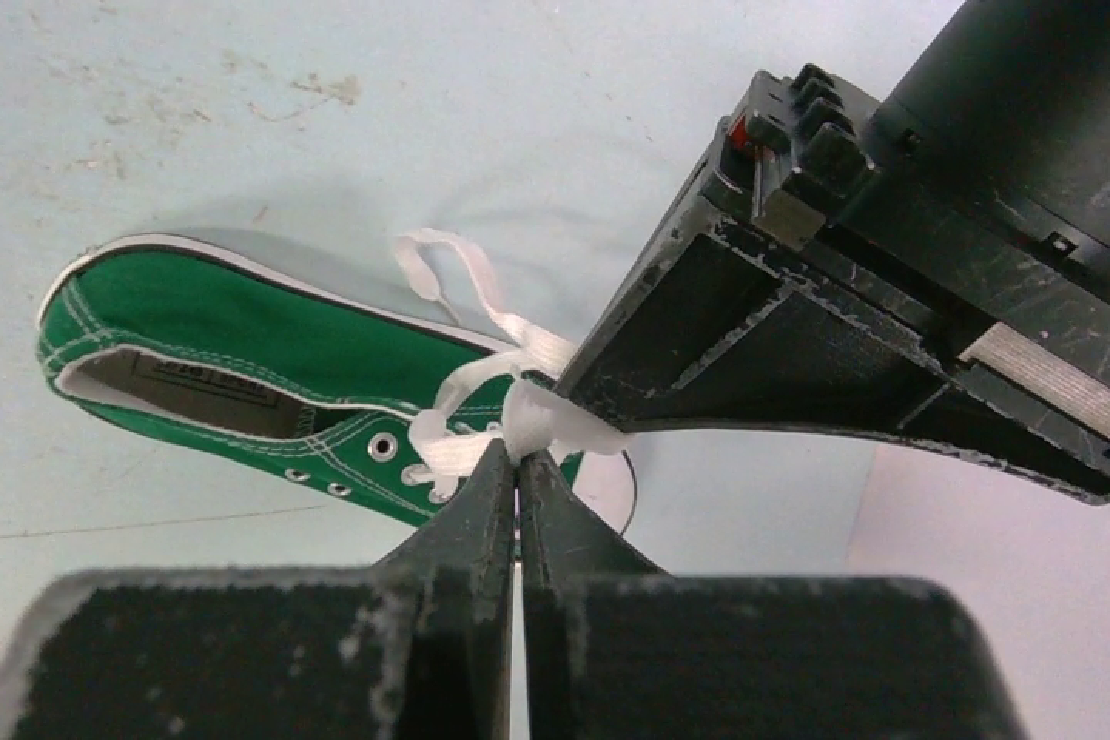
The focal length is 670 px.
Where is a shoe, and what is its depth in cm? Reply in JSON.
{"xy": [236, 363], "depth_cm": 20.1}
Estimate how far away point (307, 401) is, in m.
0.215
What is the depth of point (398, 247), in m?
0.276
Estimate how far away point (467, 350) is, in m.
0.269
